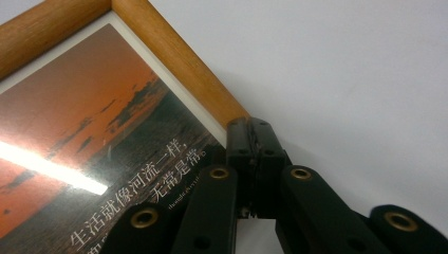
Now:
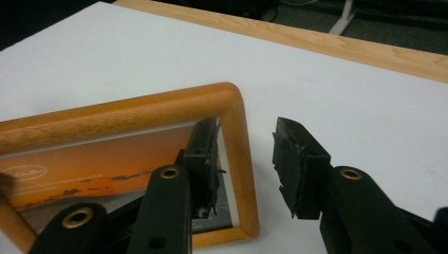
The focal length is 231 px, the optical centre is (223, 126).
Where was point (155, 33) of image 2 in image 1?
out of view
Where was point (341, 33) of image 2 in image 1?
out of view
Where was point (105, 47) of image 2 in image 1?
out of view
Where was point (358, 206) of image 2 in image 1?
on the gripper
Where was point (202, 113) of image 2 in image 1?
moved
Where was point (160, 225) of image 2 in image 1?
on the gripper
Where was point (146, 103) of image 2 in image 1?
moved
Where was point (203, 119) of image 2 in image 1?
moved
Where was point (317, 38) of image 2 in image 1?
out of view
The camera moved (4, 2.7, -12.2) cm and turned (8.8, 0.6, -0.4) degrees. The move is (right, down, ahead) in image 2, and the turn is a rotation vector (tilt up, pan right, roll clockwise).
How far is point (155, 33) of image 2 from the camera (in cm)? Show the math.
Match in image 1: out of view, so can't triangulate
Estimated depth ≈ 42.2 cm
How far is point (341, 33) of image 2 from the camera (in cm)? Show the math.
Match in image 1: out of view, so can't triangulate
Estimated depth ≈ 144.9 cm
